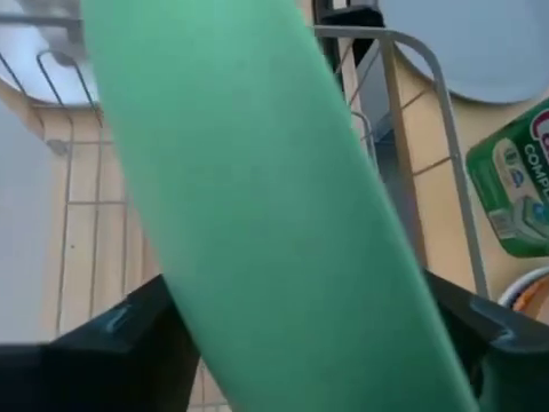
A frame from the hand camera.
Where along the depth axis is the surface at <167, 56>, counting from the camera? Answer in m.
0.063 metres

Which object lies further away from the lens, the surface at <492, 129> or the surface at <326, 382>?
the surface at <492, 129>

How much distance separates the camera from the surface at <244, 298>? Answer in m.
0.064 metres

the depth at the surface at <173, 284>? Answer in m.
0.072 metres

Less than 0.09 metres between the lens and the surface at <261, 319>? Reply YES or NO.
YES

